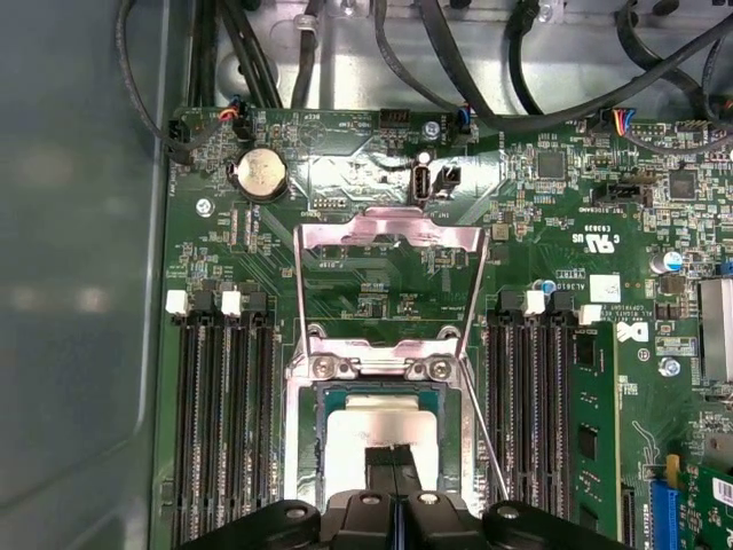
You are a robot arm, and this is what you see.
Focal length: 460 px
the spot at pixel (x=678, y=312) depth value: 0.189 m
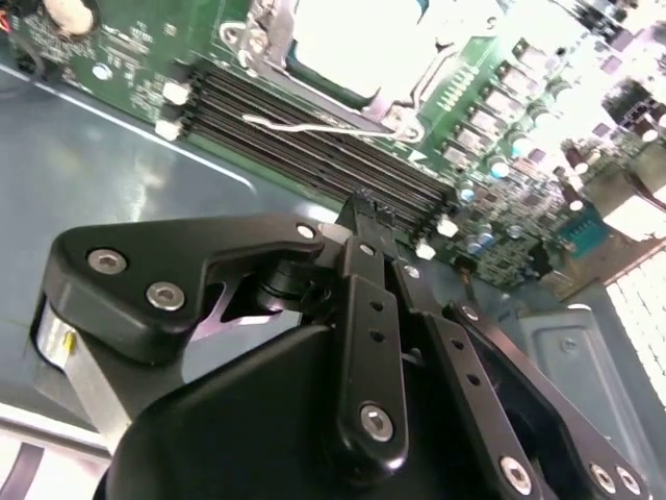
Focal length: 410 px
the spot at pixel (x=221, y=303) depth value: 0.098 m
